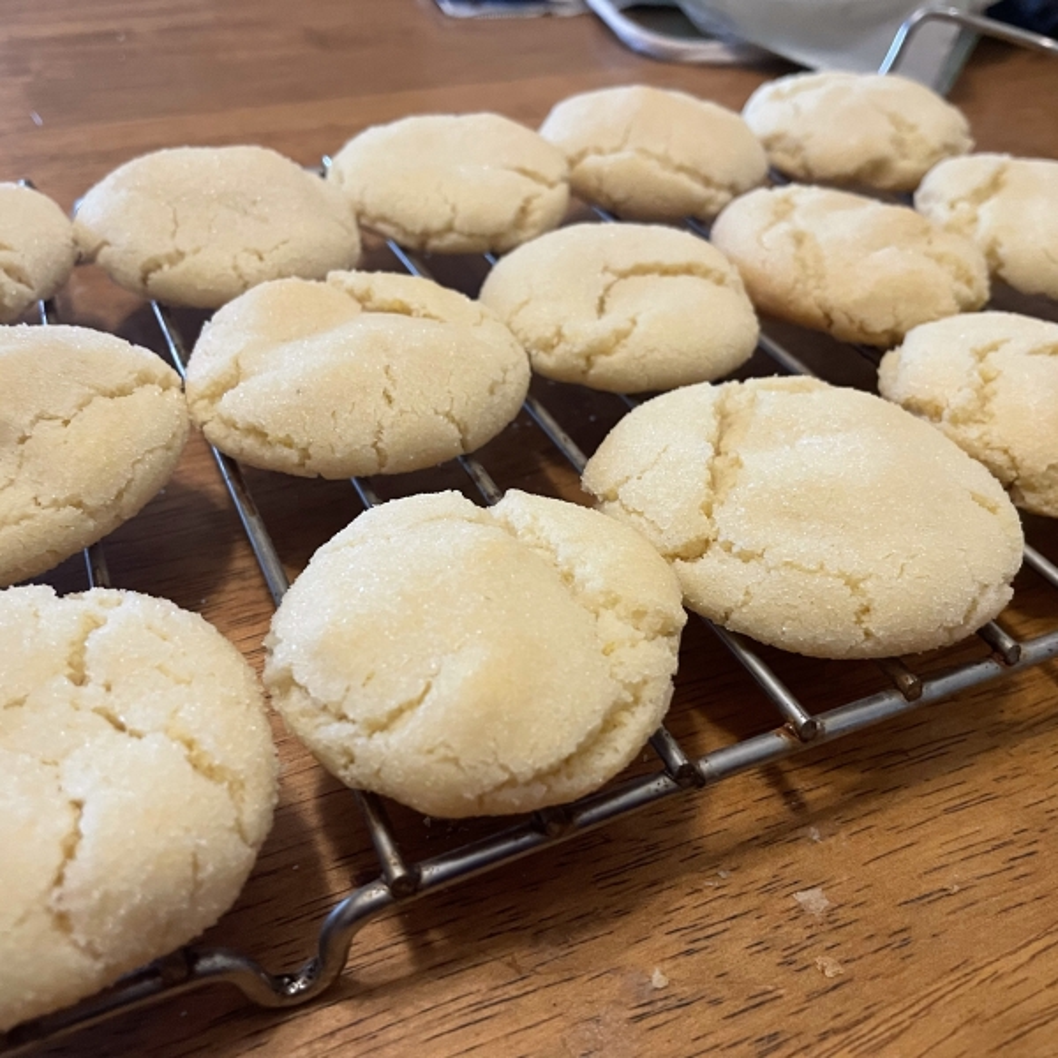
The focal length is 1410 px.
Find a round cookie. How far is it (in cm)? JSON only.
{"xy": [813, 515], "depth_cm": 21.9}
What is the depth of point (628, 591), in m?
0.206
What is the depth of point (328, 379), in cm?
23.0
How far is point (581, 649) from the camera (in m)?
0.198
